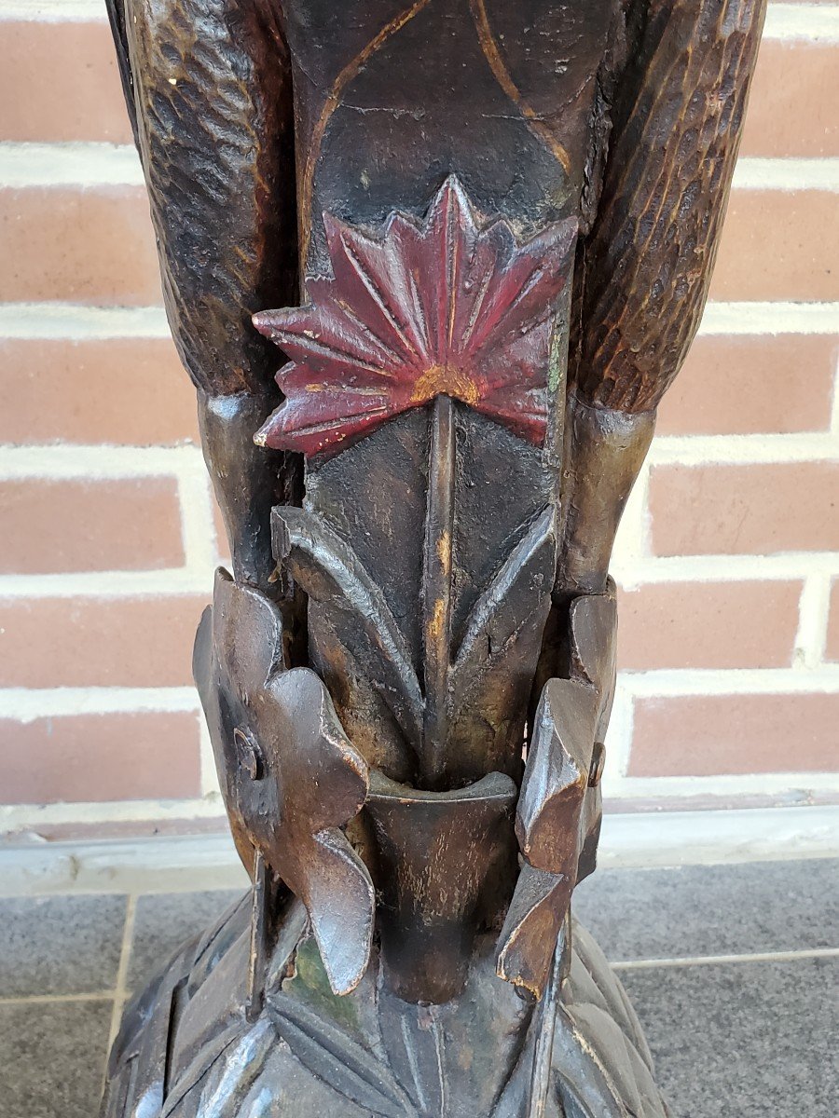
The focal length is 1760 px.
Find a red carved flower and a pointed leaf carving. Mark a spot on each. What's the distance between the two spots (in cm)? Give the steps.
Red carved flower: pixel (419, 325), depth ≈ 73.7 cm
Pointed leaf carving: pixel (357, 606), depth ≈ 78.3 cm
Offset in the image plane ≈ 12.2 cm
Depth offset = 78.3 - 73.7 = 4.6 cm
Total distance = √(offset in the image plane² + depth offset²) = √(12.2² + 4.6²) = 13.0 cm
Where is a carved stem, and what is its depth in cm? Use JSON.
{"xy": [436, 583], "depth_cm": 77.6}
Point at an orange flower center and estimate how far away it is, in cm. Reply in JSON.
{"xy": [446, 385], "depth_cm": 74.7}
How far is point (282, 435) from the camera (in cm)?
75.9
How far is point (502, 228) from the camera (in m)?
0.724
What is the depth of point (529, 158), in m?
0.722
